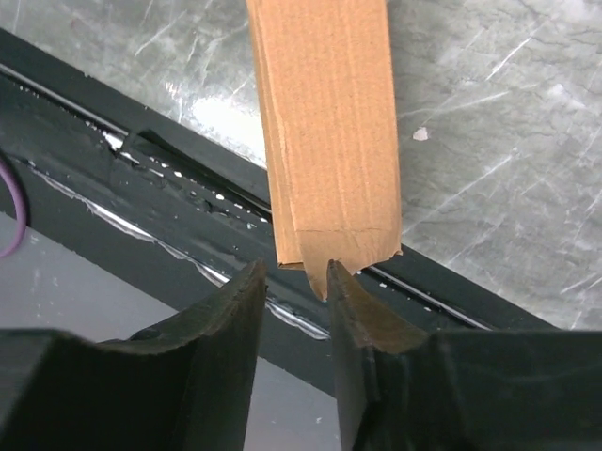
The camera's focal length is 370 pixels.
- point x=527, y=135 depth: 23 centimeters
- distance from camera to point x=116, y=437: 4 centimeters
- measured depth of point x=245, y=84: 26 centimeters
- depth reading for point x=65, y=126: 30 centimeters
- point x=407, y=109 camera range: 24 centimeters
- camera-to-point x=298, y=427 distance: 33 centimeters
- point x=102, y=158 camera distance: 30 centimeters
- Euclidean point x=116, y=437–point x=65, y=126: 33 centimeters
